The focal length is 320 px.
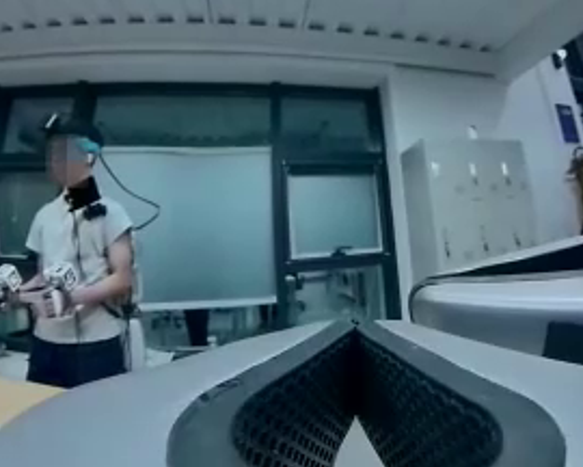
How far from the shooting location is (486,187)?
196.7 centimetres

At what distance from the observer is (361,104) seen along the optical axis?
2.757 meters

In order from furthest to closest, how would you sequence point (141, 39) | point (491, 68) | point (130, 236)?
point (491, 68) → point (141, 39) → point (130, 236)

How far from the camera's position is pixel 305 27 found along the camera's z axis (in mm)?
2243

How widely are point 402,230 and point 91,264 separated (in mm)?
2064

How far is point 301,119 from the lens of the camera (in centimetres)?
269.7

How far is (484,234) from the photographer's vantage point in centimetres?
194.9

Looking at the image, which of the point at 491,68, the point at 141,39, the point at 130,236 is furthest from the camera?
the point at 491,68

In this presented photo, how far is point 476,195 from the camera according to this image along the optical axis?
6.427ft

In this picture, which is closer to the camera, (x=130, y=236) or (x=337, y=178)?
(x=130, y=236)

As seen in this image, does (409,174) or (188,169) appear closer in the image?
(409,174)

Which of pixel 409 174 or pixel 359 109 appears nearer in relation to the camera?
pixel 409 174

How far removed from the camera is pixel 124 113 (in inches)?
102.18

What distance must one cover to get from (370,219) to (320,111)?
1.045 metres

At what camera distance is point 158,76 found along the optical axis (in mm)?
2462

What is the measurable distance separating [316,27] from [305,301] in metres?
2.183

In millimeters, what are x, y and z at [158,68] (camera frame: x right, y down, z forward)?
(-1099, -1254, 2337)

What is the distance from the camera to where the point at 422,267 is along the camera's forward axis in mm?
2134

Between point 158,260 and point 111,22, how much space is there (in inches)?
73.80

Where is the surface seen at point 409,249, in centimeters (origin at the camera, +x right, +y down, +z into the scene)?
(88.7, 14.4, 241.0)

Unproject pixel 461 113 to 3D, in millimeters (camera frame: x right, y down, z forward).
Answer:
(1482, -1022, 2475)

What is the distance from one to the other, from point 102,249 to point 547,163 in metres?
3.496

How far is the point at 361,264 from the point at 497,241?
1.074m
